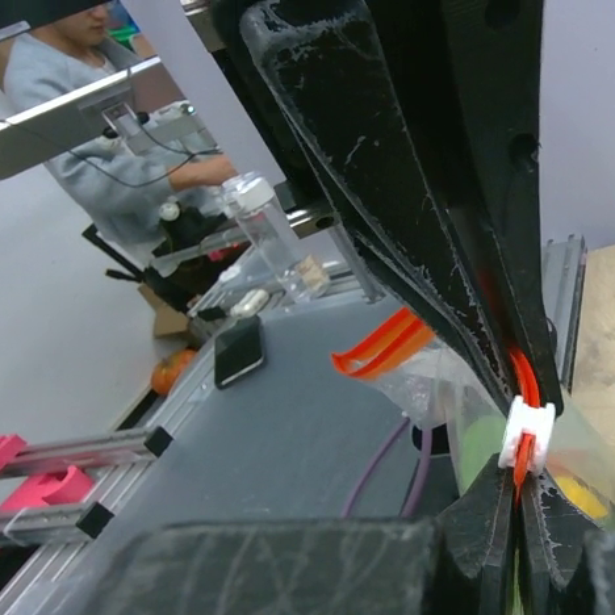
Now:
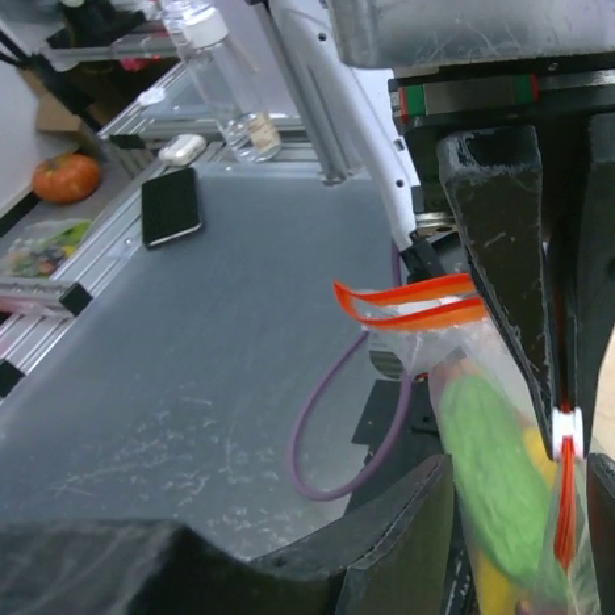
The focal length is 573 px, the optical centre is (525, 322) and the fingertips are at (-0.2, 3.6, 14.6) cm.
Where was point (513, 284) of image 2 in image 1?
[398, 210]
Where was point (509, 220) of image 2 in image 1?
[362, 113]
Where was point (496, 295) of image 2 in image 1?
[382, 229]
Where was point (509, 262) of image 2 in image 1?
[382, 178]
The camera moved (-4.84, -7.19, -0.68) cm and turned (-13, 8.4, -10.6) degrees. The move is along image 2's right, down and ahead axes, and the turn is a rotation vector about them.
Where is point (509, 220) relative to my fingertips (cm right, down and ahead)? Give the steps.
In image 1: (362, 113)
Lens distortion: small
With the camera's turn undone = (362, 113) rotated by (13, -8.4, 10.6) degrees = (302, -109)
Disparity in y = -109 - 220 = -329 px
Pixels from centre = -109 - 322 = -431 px
Depth = (focal length * move down - pixels from centre * move ahead) / disparity = (573 * (-7.19) - (-431) * (-0.68)) / (-329) = (-4119.87 - 293.08) / (-329) = -4412.95 / (-329) = 13.4 cm
Right of the camera = (x - centre x) * depth / focal length = (509 - 525) * 13.4 / 573 = -0.4 cm
Down from the camera = (y - centre y) * depth / focal length = (220 - 322) * 13.4 / 573 = -2.4 cm
Offset = (right, down, depth) - fingertips = (-0.4, -2.4, 13.4) - (-0.2, 3.6, 14.6) = (-0.2, -6.0, -1.2) cm
Is that point where the fingertips would close? no
